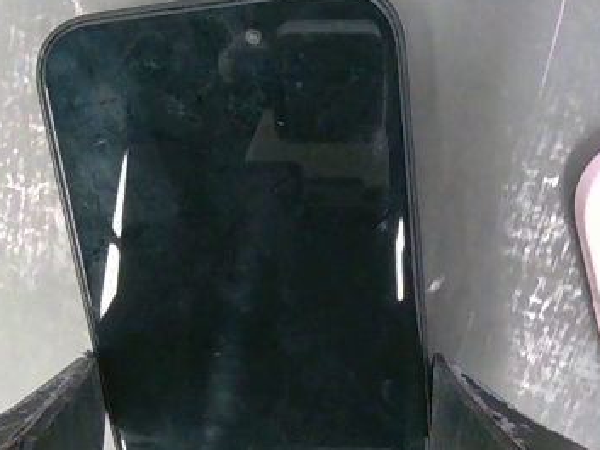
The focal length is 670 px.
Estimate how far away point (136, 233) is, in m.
0.14
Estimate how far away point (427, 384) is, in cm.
14.5
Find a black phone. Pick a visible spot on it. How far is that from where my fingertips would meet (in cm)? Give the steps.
Where the fingertips would meet: pixel (273, 372), depth ≈ 14.9 cm
Black phone: pixel (228, 131), depth ≈ 12.9 cm
Forward = object depth − fingertip depth = 12.9 − 14.9 = -2.0 cm
Right of the fingertips ≈ -0.8 cm
Down from the fingertips ≈ -4.9 cm
Straight-line distance = √(forward² + right² + down²) = √((-2.0)² + (-0.8)² + (-4.9)²) = 5.4 cm
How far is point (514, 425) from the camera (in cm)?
10.4
